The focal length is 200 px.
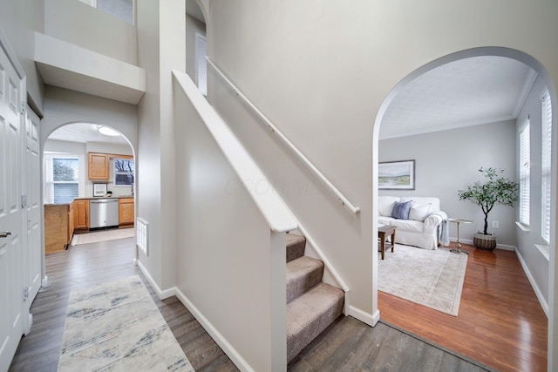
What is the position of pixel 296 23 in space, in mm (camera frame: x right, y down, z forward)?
(188, -1794, 2229)

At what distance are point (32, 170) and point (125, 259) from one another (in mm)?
1903

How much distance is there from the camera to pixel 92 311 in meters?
1.98

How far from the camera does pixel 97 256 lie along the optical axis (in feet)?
11.5

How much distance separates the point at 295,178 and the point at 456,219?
14.2 ft

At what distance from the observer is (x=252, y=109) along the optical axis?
267cm

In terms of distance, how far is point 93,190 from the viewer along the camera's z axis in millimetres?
5816

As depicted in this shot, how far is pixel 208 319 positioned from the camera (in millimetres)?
1683

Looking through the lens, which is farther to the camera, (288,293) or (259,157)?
(259,157)

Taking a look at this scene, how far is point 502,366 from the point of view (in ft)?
4.51

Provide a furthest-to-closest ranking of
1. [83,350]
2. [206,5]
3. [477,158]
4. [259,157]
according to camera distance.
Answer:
[477,158], [206,5], [259,157], [83,350]

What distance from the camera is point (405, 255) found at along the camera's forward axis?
354 centimetres

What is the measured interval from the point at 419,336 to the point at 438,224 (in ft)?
9.94

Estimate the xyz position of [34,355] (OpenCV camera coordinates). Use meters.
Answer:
(-1.79, 1.24, 1.48)

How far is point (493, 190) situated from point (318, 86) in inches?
165

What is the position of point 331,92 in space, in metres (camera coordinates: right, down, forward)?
(0.51, -0.90, 1.94)

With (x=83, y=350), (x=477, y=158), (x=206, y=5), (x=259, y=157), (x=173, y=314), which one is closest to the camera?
(x=83, y=350)

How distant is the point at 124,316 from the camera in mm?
1899

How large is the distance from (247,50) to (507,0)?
257 cm

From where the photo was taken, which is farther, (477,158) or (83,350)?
(477,158)

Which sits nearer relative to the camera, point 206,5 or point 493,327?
point 493,327

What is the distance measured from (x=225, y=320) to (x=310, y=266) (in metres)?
0.88

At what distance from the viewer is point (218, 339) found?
1542 millimetres
